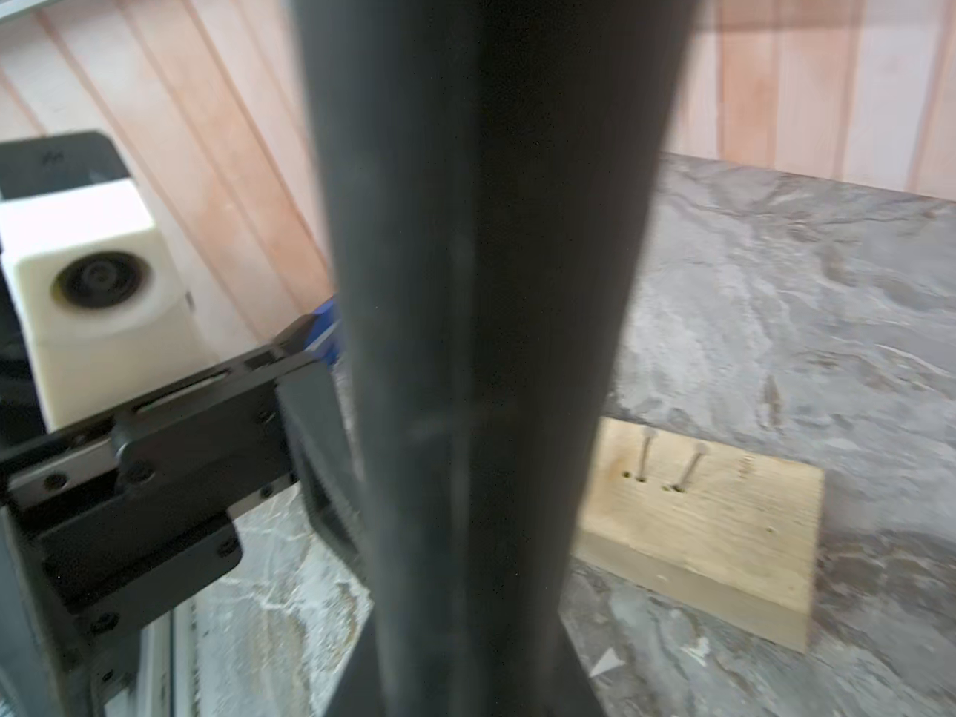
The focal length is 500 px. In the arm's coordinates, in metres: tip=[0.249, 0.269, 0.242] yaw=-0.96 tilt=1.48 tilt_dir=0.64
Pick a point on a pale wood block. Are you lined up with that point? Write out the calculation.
Pale wood block: pixel (705, 543)
Where the gripper would land if lowered vertically: below the picture
Offset right in the picture ≈ 0.074 m
Offset up in the picture ≈ 0.111 m
Picture right, in the arm's axes = (cos(yaw), sin(yaw)) = (cos(-0.96), sin(-0.96)) = (0.574, -0.819)
Picture up, in the arm's axes = (-sin(yaw), cos(yaw)) = (0.819, 0.574)
Move = offset right × picture right + offset up × picture up = 0.074 × (0.574, -0.819) + 0.111 × (0.819, 0.574) = (0.133, 0.003) m
New position = tip + move = (0.249, 0.269) + (0.133, 0.003) = (0.382, 0.272) m
Length of the move = √(0.133² + 0.003²) = 0.133 m
Lined up (within 0.02 m)? 0.133 ≥ 0.02, so no
